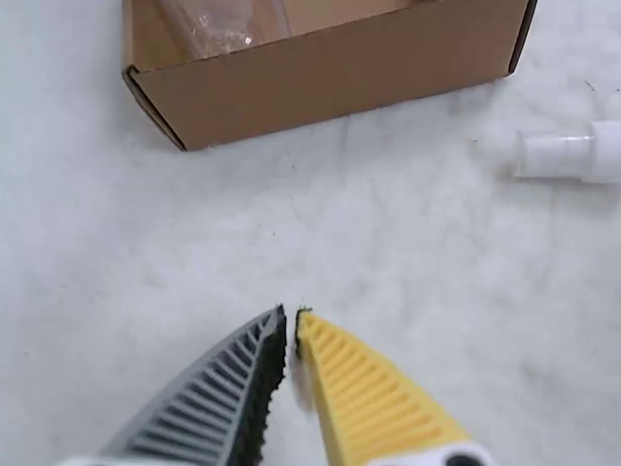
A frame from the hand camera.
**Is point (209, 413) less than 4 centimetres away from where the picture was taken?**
no

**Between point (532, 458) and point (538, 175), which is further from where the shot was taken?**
Point (538, 175), it's more distant.

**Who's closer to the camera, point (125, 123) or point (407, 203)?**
It's point (407, 203).

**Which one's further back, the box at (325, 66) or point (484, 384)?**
The box at (325, 66) is the more distant one.

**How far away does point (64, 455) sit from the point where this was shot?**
The camera is 17.1 centimetres from point (64, 455).

